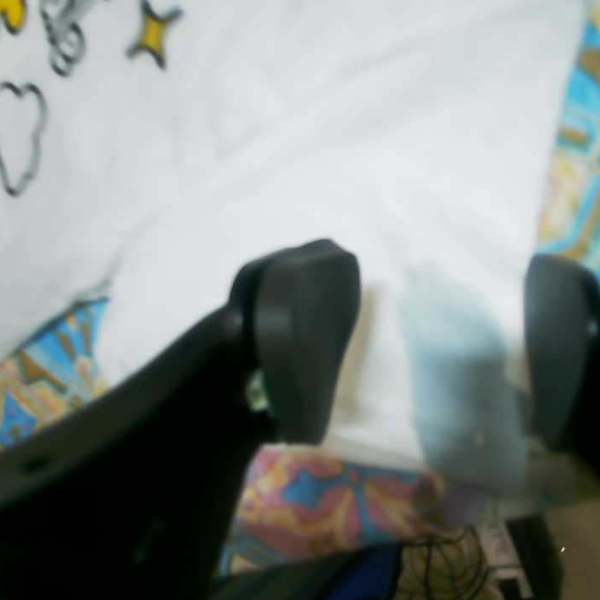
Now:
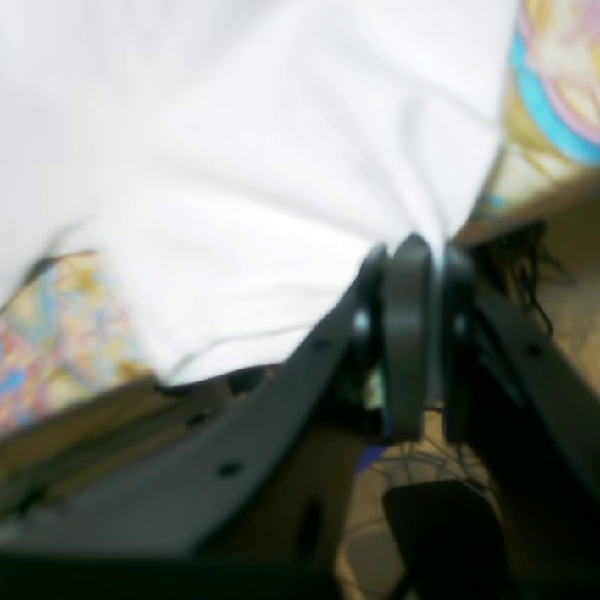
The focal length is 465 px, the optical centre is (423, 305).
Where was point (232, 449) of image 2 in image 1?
on the gripper
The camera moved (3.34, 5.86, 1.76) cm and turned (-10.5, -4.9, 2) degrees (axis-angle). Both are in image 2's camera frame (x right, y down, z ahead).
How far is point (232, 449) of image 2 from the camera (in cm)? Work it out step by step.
In image 1: it moves with the camera, so can't triangulate
Depth ≈ 6.2 cm
